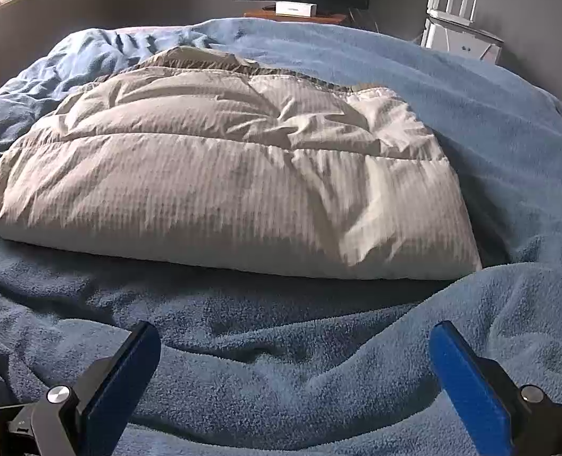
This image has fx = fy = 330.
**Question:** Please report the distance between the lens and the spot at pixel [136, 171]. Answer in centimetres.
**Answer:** Somewhere near 26.9 cm.

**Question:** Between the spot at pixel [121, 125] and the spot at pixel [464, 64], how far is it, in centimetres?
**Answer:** Looks like 71.7 cm.

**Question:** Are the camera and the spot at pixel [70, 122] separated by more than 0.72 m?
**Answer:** No.

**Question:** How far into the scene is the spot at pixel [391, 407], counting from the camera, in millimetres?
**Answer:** Estimated at 187 mm.

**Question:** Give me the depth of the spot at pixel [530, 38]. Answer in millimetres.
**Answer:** I'd estimate 1169 mm.

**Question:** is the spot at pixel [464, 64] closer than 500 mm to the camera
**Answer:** No.

